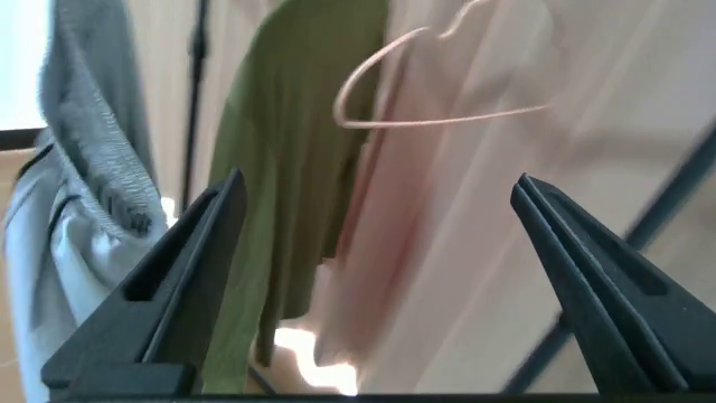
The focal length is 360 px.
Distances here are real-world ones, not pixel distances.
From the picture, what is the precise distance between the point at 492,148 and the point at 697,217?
0.944ft

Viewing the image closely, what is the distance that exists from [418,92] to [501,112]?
0.480 feet

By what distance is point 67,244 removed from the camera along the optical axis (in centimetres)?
49.7

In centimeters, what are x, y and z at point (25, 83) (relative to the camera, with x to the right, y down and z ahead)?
(-132.3, -47.7, 142.9)

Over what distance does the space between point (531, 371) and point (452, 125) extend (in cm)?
49.1

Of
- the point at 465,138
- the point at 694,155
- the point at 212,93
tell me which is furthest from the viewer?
the point at 212,93

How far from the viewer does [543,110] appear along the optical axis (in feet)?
1.814

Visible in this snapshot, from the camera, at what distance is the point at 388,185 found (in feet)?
2.442

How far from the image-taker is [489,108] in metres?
0.592

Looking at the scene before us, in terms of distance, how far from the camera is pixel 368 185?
0.771 metres

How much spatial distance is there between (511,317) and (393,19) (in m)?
0.587

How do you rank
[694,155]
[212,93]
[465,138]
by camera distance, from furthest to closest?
[212,93]
[465,138]
[694,155]

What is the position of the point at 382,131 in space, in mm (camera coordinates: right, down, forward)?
(49, -140, 713)

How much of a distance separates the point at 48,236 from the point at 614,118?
0.811 m

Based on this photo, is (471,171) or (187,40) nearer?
(471,171)

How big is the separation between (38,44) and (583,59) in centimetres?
178.2

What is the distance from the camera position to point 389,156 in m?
0.722

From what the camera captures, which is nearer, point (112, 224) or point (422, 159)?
point (112, 224)

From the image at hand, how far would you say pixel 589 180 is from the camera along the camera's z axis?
0.549m

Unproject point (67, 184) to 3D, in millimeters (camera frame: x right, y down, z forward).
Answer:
(-395, -26, 489)

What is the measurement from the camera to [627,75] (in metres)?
0.486

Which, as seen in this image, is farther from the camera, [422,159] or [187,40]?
[187,40]

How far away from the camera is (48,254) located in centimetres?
50.8
